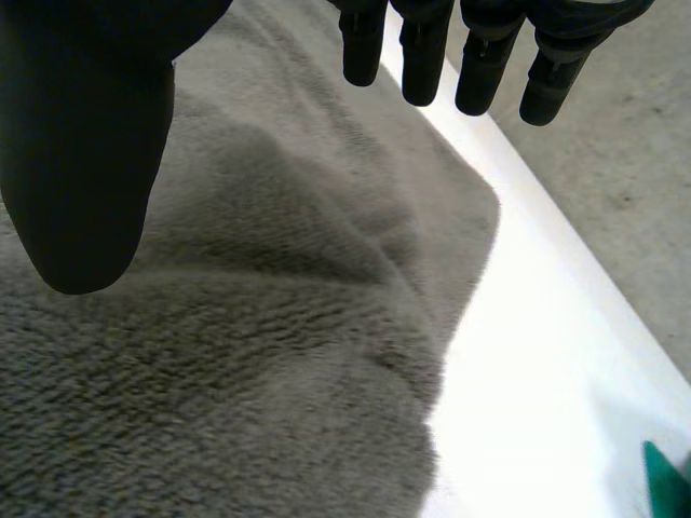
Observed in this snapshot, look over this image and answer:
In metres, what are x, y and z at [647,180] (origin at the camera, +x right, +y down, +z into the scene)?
(0.413, -0.101, 0.569)

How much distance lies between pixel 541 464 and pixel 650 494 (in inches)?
5.21

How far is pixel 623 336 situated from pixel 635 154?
0.259 m

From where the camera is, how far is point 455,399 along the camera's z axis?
0.728 feet

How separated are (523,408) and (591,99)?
52.6 centimetres

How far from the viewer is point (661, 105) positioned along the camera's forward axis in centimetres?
55.1

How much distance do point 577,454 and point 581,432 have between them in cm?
2.6

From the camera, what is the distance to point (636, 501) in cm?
28.4

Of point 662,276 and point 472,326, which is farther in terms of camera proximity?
point 662,276

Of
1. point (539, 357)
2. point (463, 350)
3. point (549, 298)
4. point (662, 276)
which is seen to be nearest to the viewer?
point (463, 350)

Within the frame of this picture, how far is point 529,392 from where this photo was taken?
274 millimetres

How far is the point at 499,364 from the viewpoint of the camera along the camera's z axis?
269 millimetres

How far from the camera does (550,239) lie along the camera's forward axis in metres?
0.506

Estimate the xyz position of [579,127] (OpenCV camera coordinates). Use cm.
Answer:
(34.5, -18.6, 61.3)

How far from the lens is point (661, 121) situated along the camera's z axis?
1.813 ft

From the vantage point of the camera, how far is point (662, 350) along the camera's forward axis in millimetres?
577

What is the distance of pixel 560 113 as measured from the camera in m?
0.626

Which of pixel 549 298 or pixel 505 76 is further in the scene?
pixel 505 76

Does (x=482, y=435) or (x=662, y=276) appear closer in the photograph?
(x=482, y=435)

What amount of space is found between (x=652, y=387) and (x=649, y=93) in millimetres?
380

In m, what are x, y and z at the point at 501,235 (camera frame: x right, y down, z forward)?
(0.149, -0.018, 0.396)

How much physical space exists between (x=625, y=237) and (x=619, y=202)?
5.1 cm

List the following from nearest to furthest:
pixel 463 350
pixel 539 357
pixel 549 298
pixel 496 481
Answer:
pixel 496 481 < pixel 463 350 < pixel 539 357 < pixel 549 298
